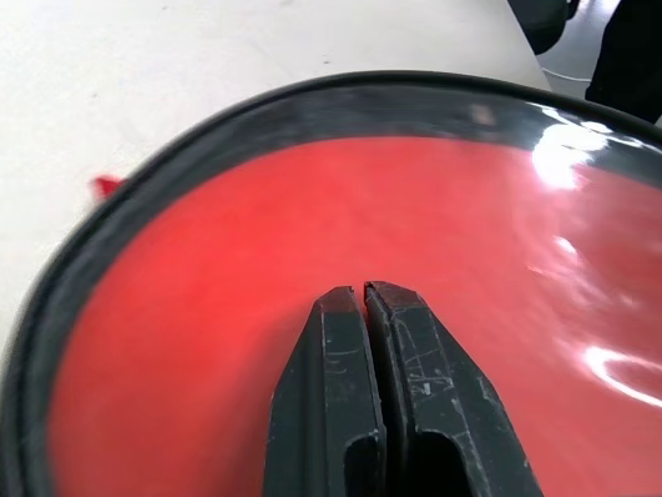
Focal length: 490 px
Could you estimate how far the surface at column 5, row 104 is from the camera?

18.9 cm

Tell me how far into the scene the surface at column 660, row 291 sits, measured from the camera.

12.7 cm

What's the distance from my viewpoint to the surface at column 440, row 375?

6.9 cm

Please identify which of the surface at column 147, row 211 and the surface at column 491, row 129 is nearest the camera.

The surface at column 147, row 211

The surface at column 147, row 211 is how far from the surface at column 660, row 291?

13.2 cm

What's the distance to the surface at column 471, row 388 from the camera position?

6.8 cm

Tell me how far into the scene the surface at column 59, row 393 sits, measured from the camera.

9.1 cm

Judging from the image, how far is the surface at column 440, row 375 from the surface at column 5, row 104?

20.3 cm

